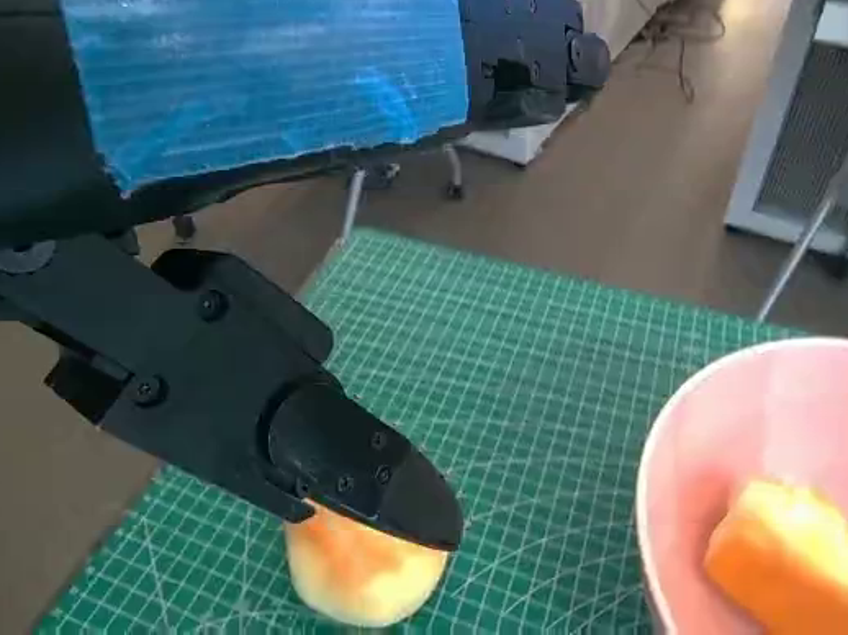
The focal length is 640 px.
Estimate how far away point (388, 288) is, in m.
0.455
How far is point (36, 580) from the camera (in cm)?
91.2
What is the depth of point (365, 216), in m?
1.628
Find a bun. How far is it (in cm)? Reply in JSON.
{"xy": [364, 578], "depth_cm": 26.4}
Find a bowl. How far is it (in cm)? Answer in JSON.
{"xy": [801, 400], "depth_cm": 30.7}
